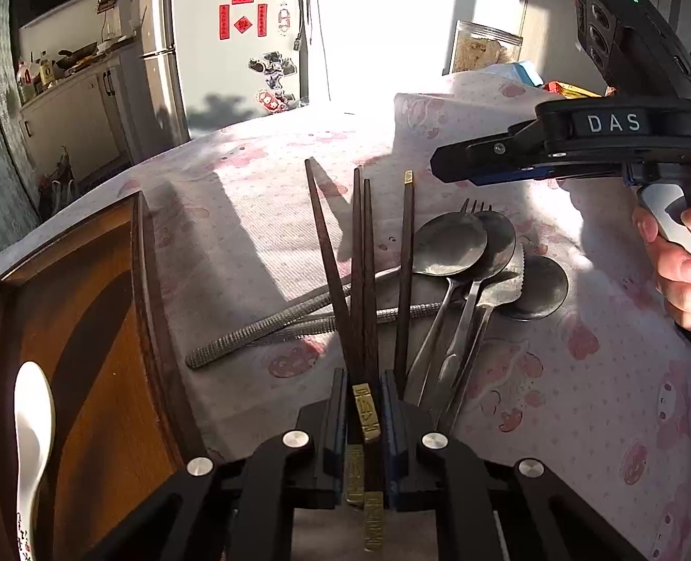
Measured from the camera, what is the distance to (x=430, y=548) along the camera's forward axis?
0.289 feet

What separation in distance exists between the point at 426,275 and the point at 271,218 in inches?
4.50

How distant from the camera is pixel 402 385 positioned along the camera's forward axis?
0.136m

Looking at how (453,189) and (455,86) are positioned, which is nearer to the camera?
(453,189)

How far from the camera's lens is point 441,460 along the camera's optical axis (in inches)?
2.60

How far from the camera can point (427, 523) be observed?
0.314ft

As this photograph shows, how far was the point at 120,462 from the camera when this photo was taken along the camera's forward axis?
0.317 feet

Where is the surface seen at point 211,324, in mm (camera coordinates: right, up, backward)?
(-72, -23, -158)

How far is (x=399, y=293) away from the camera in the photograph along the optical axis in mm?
171

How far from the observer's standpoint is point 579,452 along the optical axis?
109mm

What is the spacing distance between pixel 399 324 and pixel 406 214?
0.299ft

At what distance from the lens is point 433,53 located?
76.8cm

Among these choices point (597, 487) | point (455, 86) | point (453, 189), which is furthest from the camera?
point (455, 86)

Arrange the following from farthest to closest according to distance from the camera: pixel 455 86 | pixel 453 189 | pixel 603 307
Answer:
pixel 455 86 > pixel 453 189 > pixel 603 307

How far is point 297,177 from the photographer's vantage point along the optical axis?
25.8 centimetres

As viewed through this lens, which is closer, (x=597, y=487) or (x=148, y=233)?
(x=597, y=487)

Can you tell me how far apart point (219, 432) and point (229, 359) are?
0.123 feet

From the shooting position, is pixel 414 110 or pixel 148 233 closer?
pixel 148 233

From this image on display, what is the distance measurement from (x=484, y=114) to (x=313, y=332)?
0.852 ft

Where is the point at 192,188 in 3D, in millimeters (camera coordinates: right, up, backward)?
(-135, 81, -247)

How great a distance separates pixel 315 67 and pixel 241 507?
3.302 feet

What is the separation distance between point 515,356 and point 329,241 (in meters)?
0.131

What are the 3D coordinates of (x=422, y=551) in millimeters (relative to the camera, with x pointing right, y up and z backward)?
(29, -105, -87)
